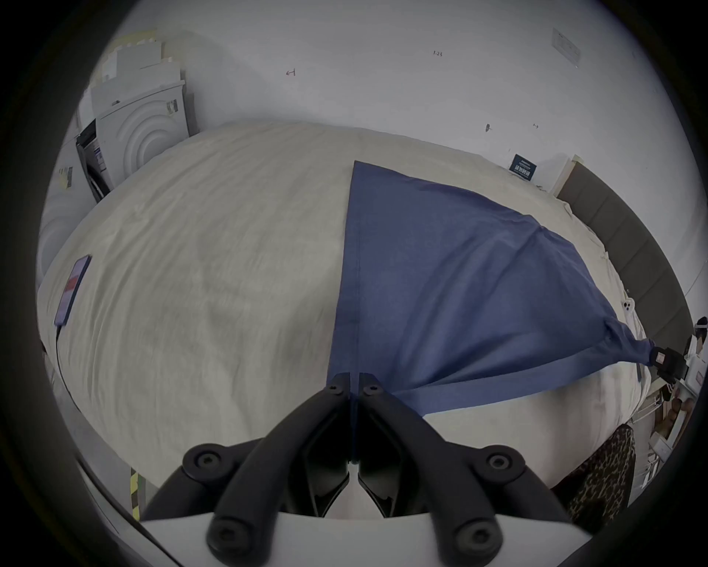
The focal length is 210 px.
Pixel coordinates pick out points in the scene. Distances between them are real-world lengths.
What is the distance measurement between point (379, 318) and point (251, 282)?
0.479 feet

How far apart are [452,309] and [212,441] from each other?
0.269 m

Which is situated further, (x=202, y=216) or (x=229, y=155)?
(x=229, y=155)

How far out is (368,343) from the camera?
0.186 m

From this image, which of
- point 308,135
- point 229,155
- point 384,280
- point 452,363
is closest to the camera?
point 452,363

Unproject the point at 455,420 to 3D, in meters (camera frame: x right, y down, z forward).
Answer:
(0.097, 0.131, 0.158)

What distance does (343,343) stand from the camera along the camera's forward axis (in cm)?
18.6

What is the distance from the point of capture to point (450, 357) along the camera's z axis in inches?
7.13

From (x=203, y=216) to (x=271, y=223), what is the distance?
0.420ft

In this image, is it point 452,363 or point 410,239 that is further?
point 410,239

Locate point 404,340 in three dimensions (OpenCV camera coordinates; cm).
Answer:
(4.7, 5.3, 19.0)

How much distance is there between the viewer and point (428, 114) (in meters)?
0.731

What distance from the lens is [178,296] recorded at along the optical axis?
0.190 metres

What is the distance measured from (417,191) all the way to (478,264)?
0.180 m

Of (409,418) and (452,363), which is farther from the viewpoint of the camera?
(452,363)

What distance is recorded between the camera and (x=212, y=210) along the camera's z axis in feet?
0.921

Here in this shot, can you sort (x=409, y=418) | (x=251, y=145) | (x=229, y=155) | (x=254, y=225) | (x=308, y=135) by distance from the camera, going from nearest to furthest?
(x=409, y=418) < (x=254, y=225) < (x=229, y=155) < (x=251, y=145) < (x=308, y=135)

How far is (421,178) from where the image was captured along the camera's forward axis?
17.19 inches

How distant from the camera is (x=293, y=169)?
0.384 metres

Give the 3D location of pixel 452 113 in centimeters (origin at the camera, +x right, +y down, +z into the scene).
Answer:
(46.3, -81.0, 69.9)

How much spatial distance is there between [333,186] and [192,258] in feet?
0.851

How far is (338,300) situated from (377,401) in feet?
0.468

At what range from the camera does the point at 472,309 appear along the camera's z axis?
0.703 feet
